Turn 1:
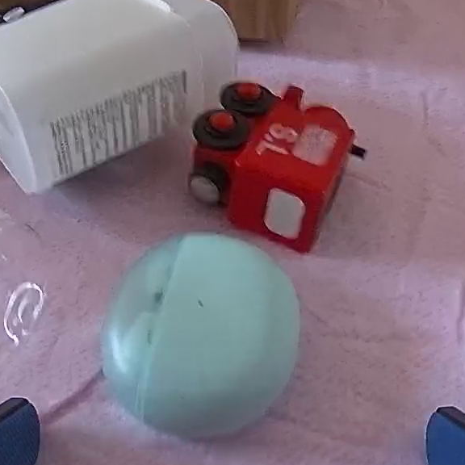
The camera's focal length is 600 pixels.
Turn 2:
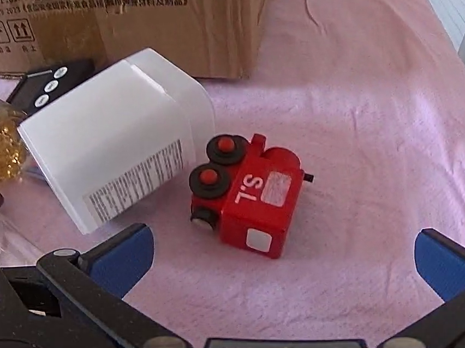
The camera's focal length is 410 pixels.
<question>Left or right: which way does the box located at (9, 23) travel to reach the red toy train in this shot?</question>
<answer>Right</answer>
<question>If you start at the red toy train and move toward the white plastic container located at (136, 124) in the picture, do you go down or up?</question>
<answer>Up</answer>
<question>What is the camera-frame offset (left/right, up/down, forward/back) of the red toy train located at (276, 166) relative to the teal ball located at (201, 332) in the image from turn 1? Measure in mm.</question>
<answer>20 millimetres right / 46 millimetres up / 31 millimetres forward</answer>
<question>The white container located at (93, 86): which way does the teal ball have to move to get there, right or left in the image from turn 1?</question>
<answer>Left</answer>
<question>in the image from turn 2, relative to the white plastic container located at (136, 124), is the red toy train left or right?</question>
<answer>Right</answer>
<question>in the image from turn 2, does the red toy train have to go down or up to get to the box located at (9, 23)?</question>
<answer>Up</answer>
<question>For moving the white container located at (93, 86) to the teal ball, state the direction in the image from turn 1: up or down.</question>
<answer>Down</answer>
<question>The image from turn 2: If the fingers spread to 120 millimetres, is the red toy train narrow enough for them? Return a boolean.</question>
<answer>True</answer>
